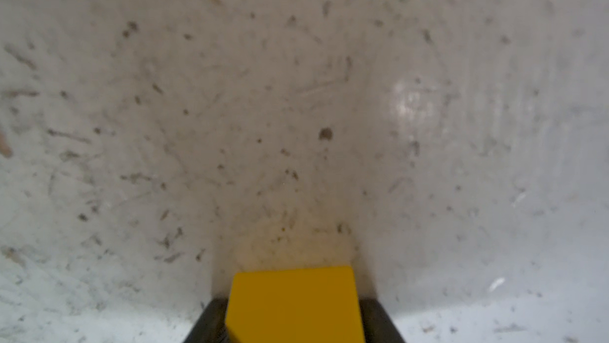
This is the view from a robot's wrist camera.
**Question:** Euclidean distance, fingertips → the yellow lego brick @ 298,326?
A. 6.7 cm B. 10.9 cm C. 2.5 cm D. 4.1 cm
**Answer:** C. 2.5 cm

